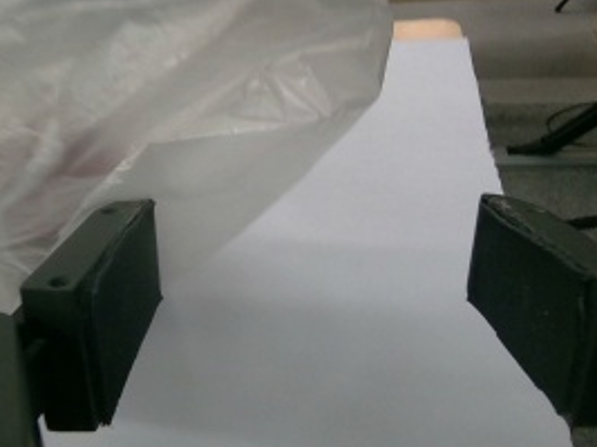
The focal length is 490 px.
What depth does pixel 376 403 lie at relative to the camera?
183 millimetres

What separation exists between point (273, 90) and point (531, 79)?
1855mm

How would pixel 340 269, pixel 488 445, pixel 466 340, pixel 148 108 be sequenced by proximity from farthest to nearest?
pixel 340 269, pixel 466 340, pixel 488 445, pixel 148 108

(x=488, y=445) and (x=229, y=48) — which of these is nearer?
(x=229, y=48)

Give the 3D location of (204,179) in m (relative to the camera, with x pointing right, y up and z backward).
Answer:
(-0.021, 0.010, -0.106)

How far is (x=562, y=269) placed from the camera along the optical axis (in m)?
0.08

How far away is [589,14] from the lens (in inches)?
79.39

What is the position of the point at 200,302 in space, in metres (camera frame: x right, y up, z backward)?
(-0.047, -0.038, -0.230)

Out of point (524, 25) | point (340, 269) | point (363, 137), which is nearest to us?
point (340, 269)

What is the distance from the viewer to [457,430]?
0.566 ft

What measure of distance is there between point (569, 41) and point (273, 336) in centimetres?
210.1

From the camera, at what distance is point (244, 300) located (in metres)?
0.23

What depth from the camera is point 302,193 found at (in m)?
0.28

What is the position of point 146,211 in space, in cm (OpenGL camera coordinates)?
(-3.0, 0.2, -9.5)

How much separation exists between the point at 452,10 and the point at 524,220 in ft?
8.13

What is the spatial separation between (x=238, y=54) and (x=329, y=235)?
0.474 feet

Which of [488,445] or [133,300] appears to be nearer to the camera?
[133,300]

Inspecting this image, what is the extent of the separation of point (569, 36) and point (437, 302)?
82.84 inches

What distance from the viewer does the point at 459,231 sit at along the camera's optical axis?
0.795 ft

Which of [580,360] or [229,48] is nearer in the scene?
[580,360]

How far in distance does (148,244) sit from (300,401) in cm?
11.5

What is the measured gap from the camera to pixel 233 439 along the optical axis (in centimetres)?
18.0

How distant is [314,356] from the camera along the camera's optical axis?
0.20 metres
